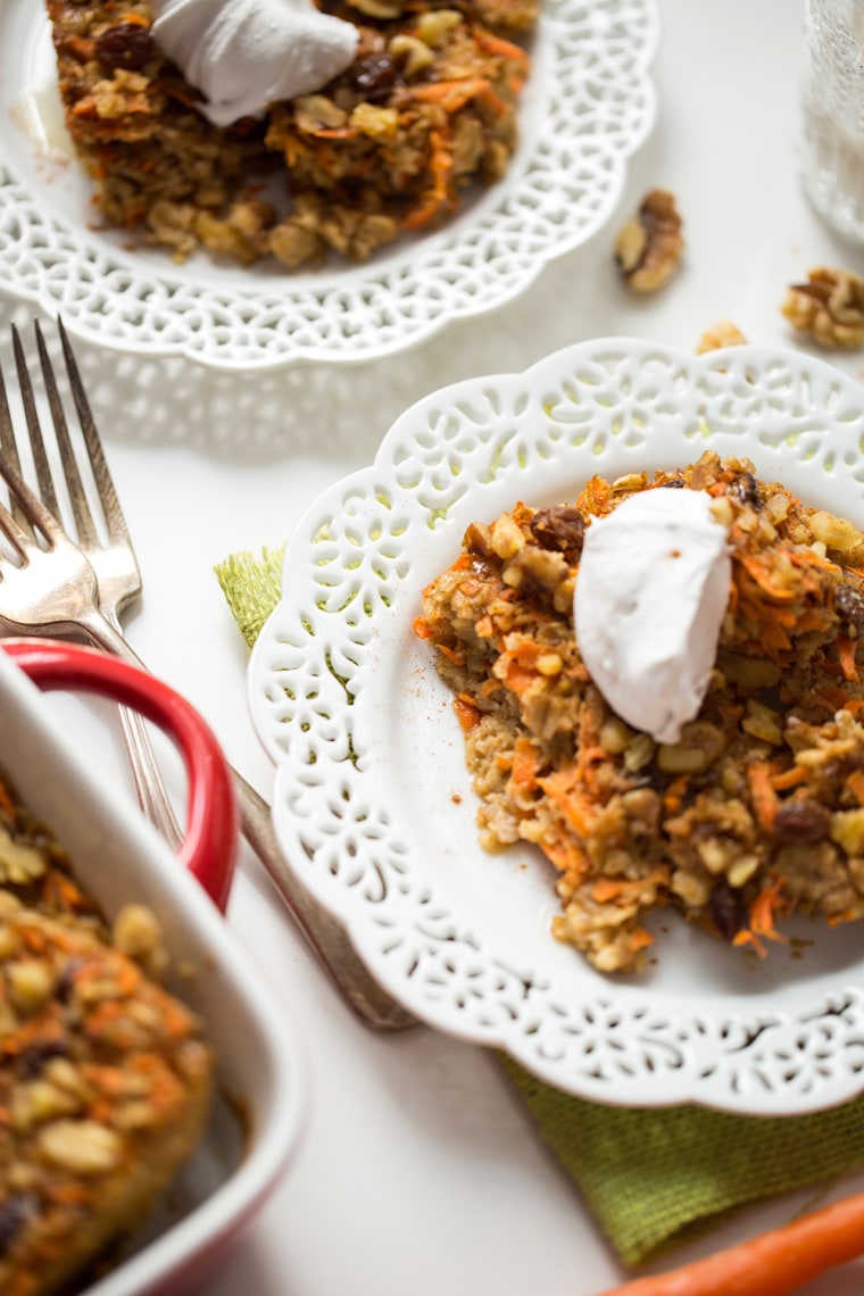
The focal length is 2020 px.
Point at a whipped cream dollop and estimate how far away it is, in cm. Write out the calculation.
Location: (654, 607)
Edge pixels: (647, 731), (659, 488)
Size in the image = sqrt((659 - 647)**2 + (731 - 488)**2) = 243 px
True size ~ 4.9 cm
Depth = focal length * true size / size in the image = 2020 * 4.9 / 243 = 40.7 cm
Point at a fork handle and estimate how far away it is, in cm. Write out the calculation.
Location: (288, 885)
Edge pixels: (98, 612), (392, 1028)
Size in the image = sqrt((392 - 98)**2 + (1028 - 612)**2) = 509 px
True size ~ 10.6 cm
Depth = focal length * true size / size in the image = 2020 * 10.6 / 509 = 42.1 cm
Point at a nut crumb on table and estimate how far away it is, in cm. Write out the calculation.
Location: (650, 242)
Edge pixels: (639, 292), (663, 190)
Size in the image = sqrt((663 - 639)**2 + (292 - 190)**2) = 105 px
True size ~ 2.7 cm
Depth = focal length * true size / size in the image = 2020 * 2.7 / 105 = 51.9 cm
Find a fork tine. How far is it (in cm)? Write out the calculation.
Location: (93, 446)
Edge pixels: (57, 320), (130, 547)
Size in the image = sqrt((130 - 57)**2 + (547 - 320)**2) = 238 px
True size ~ 5.6 cm
Depth = focal length * true size / size in the image = 2020 * 5.6 / 238 = 47.5 cm
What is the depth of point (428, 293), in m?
0.489
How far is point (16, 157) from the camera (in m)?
0.501
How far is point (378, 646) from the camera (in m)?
0.435
